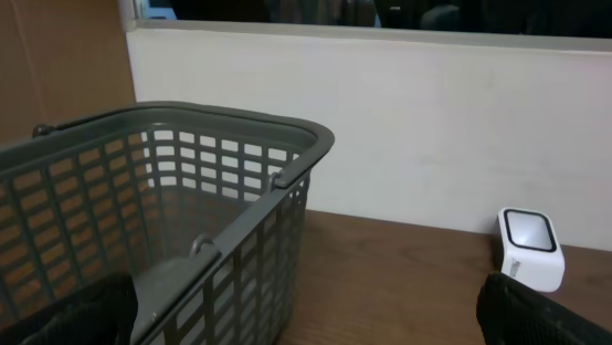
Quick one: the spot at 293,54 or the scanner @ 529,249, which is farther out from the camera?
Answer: spot at 293,54
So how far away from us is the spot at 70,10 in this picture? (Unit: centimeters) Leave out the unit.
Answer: 57.7
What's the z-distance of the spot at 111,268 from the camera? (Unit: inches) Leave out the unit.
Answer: 18.4
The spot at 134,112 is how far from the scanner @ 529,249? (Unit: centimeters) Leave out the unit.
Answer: 61.7
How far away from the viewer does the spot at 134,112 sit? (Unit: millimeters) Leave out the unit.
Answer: 461
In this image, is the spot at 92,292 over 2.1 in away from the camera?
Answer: Yes.
